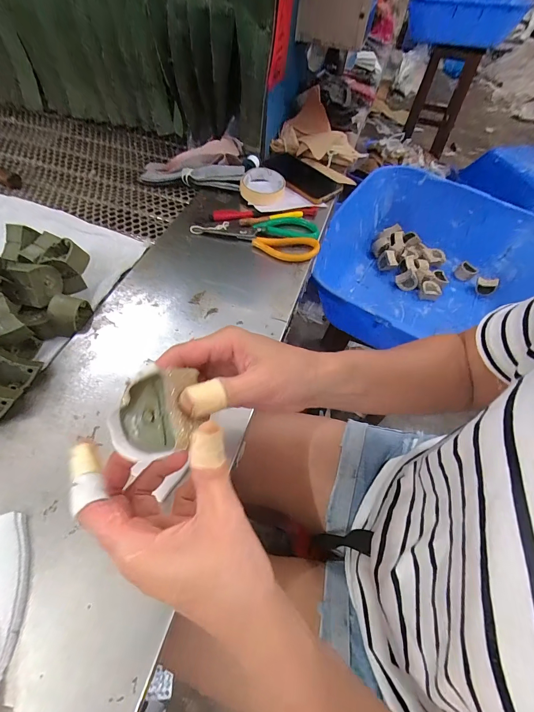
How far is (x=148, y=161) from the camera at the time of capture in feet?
2.132

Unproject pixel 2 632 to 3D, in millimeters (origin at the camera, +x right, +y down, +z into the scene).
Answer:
(-187, 196, 224)

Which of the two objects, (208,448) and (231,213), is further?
(231,213)

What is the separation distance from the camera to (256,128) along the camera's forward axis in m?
0.573

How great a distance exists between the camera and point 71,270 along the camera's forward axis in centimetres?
39.1

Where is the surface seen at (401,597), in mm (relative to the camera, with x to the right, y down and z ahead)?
(103, 185, 242)

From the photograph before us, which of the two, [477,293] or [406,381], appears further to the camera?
[477,293]

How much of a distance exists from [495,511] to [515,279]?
36.39 inches

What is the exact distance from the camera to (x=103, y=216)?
1.745 ft

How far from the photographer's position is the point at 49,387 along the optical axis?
1.136 ft

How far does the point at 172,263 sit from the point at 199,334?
14.5cm

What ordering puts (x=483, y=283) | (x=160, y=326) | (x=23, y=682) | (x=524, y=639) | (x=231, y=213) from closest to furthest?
(x=524, y=639) < (x=23, y=682) < (x=160, y=326) < (x=231, y=213) < (x=483, y=283)

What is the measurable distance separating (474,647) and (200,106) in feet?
2.529

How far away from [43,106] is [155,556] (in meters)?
0.914

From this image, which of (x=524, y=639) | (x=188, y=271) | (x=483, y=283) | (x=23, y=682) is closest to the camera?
(x=524, y=639)

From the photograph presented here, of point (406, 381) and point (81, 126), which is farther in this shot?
point (81, 126)

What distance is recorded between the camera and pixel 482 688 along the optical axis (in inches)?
5.60

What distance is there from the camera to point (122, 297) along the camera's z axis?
41.9 cm

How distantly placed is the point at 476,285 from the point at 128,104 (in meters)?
0.914

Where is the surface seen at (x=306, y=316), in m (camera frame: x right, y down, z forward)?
(0.173, -0.173, 1.373)

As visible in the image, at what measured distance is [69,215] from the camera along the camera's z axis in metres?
0.517

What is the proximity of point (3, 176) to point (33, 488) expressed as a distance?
55.5 cm

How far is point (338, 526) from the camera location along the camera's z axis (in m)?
0.410
